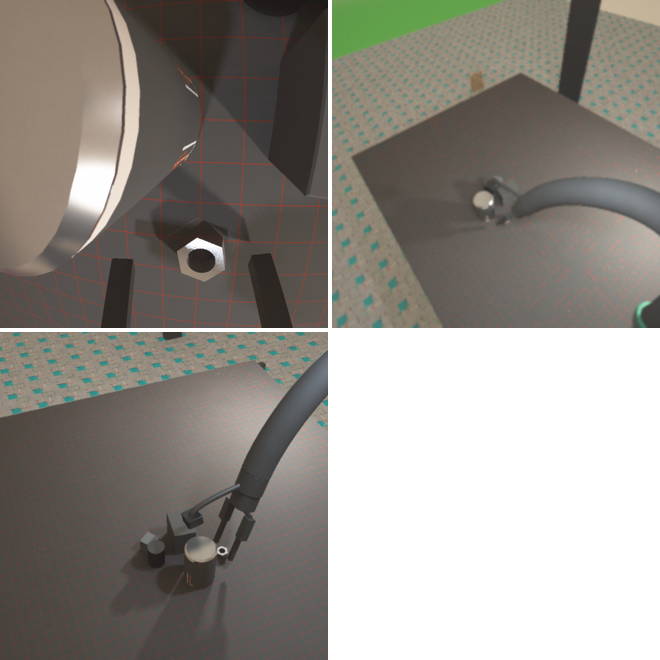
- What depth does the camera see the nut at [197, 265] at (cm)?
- 14.4 cm.
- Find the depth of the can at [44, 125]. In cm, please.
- 3.4 cm.
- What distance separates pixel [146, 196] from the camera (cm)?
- 15.1 cm.
